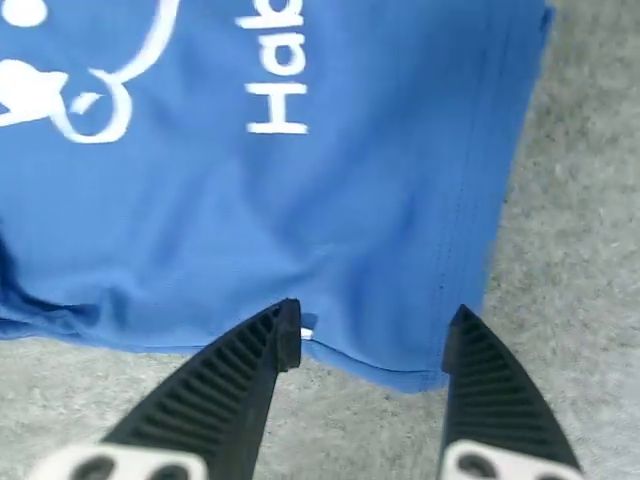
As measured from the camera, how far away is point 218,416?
88mm

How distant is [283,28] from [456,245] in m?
0.106

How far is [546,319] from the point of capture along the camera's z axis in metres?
0.202

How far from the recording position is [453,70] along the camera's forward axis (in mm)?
158

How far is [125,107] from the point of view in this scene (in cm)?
16.7

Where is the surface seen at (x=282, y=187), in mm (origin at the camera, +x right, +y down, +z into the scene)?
(-19, -21, 179)

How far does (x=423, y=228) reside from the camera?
18.4 centimetres

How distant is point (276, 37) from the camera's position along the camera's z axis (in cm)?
15.6

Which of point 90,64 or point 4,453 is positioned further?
point 4,453

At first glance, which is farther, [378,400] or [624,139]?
[378,400]

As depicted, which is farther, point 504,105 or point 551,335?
point 551,335

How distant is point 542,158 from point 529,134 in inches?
0.43

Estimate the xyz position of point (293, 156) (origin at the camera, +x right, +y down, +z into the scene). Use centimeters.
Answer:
(-1.4, -3.2, 17.3)

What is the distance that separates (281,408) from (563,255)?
15.1 cm

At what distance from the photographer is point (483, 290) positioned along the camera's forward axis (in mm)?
196

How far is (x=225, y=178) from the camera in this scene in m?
0.178

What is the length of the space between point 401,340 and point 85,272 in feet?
0.469

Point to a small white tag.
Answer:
(306, 335)
